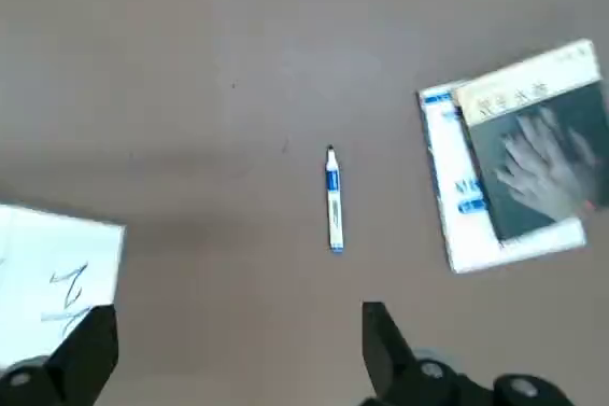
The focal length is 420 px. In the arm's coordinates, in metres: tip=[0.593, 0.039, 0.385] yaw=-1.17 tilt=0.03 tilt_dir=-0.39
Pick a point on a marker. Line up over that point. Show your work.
Marker: pixel (333, 167)
Where the gripper would land: (254, 173)
Error right in the picture ≈ 0.099 m
Error up in the picture ≈ 0.007 m
Picture right, in the arm's axes = (cos(yaw), sin(yaw)) = (cos(-1.17), sin(-1.17)) = (0.390, -0.921)
Picture up, in the arm's axes = (-sin(yaw), cos(yaw)) = (0.921, 0.390)
Move = error right * picture right + error up * picture up = 0.099 * (0.390, -0.921) + 0.007 * (0.921, 0.390) = (0.045, -0.088) m
New position = tip + move = (0.593, 0.039) + (0.045, -0.088) = (0.638, -0.049) m
Length of the move = sqrt(0.045^2 + (-0.088)^2) = 0.099 m
Lined up before moving (within 0.02 m)? 0.099 >= 0.02, so no
